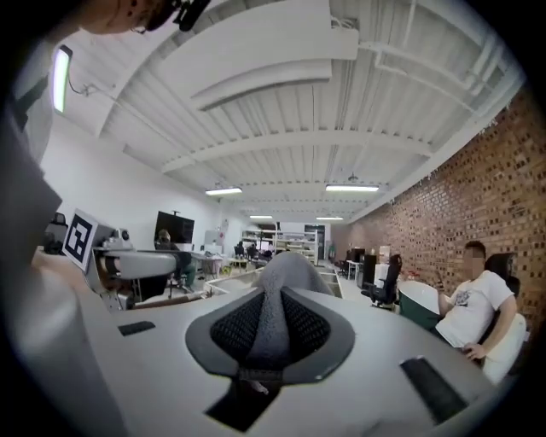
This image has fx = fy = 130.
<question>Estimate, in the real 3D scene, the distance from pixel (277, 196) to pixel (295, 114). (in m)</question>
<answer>approximately 3.286 m</answer>
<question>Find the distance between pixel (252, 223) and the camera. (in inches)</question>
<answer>approximately 227.6 in</answer>
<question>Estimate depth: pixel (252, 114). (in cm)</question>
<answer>approximately 153.8 cm</answer>
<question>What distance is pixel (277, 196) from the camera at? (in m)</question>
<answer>approximately 4.728 m</answer>
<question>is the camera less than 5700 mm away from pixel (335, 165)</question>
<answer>yes</answer>
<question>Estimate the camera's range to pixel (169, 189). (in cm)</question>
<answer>approximately 302.8 cm</answer>
